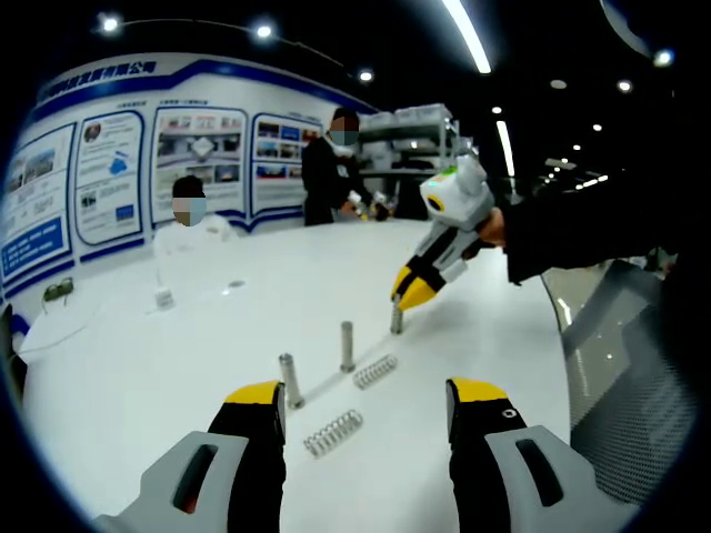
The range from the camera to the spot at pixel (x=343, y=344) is 0.229 metres.
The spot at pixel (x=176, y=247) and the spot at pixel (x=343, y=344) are 1.191 metres apart.
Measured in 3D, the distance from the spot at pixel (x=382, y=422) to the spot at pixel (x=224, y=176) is 2.316 metres.
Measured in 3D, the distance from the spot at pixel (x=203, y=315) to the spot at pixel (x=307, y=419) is 0.268 metres.
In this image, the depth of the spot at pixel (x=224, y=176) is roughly 1.800 metres.
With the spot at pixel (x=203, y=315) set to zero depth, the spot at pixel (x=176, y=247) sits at 0.611 metres.
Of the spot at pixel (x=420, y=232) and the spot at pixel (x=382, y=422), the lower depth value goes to the spot at pixel (x=382, y=422).
